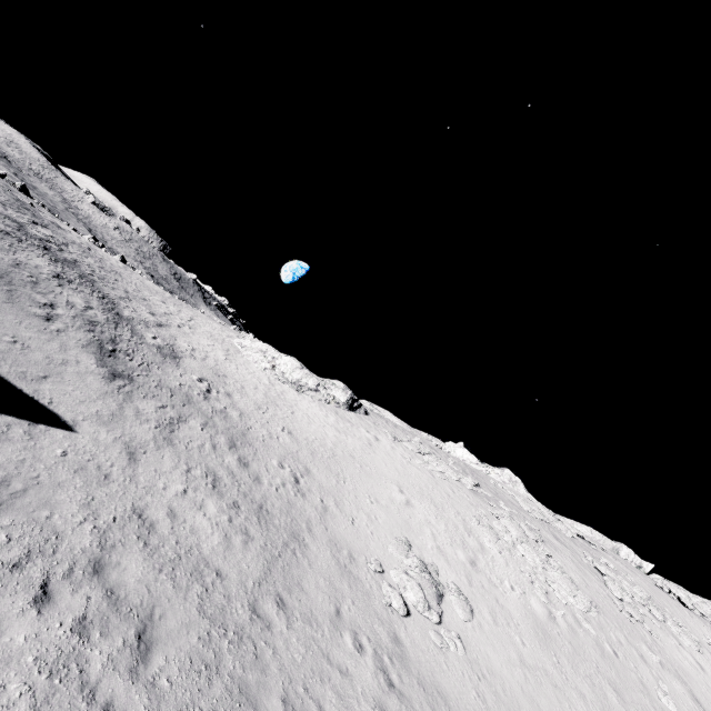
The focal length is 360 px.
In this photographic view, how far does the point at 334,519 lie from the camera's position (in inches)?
651

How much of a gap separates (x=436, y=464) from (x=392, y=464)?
5.66 metres

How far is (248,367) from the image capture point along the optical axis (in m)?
32.1

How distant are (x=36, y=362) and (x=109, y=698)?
1076cm

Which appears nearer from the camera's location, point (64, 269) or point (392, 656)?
point (392, 656)

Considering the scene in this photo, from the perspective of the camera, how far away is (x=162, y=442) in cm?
1333

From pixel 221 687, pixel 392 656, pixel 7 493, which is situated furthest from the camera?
pixel 392 656

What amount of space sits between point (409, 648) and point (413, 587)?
269cm

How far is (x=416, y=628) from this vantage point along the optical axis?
517 inches

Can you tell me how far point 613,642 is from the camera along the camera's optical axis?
1969 cm

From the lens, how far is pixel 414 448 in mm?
32719

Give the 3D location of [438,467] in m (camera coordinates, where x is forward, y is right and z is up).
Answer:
(30.69, 7.14, -9.64)

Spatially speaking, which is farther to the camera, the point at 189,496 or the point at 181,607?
the point at 189,496

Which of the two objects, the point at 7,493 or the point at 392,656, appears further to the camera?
the point at 392,656

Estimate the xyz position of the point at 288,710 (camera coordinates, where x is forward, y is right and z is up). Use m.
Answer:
(7.56, -1.43, -7.55)

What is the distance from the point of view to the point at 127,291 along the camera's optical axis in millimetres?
29422

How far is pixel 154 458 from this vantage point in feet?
40.1

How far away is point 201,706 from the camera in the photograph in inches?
258

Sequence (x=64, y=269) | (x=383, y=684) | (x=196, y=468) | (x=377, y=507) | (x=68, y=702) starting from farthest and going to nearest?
1. (x=64, y=269)
2. (x=377, y=507)
3. (x=196, y=468)
4. (x=383, y=684)
5. (x=68, y=702)

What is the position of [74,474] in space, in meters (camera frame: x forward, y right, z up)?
(9.33, -7.36, -3.13)

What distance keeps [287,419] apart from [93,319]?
12.6 m

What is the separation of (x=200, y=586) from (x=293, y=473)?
917cm

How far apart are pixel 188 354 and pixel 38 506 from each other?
17366 millimetres
